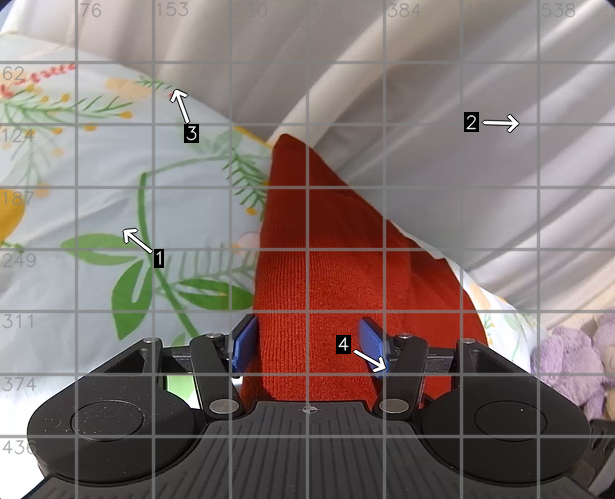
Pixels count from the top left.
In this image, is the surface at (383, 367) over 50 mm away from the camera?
Yes
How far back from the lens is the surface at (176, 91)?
From where the picture was taken, the surface at (176, 91) is about 292 mm away.
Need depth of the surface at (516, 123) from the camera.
Measured from the camera, the surface at (516, 123) is 314 mm away.
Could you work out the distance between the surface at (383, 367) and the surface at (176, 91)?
Measured point to point, the surface at (383, 367) and the surface at (176, 91) are 370 mm apart.
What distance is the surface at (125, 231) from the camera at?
The range from the camera to the surface at (125, 231) is 169 mm.
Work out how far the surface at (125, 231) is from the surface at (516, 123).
The straight-line distance between the surface at (125, 231) and the surface at (516, 123) is 481 mm.
